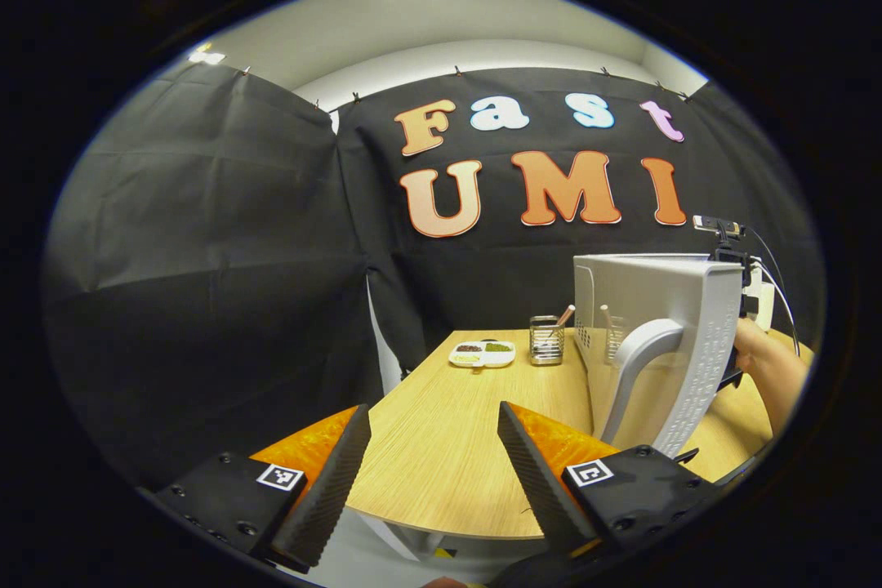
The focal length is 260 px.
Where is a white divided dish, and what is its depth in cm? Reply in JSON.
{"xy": [482, 354], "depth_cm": 64.3}
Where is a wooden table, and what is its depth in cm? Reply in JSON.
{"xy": [435, 457], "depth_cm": 27.9}
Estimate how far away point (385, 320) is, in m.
1.124
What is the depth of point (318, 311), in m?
0.819
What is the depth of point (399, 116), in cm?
93.2
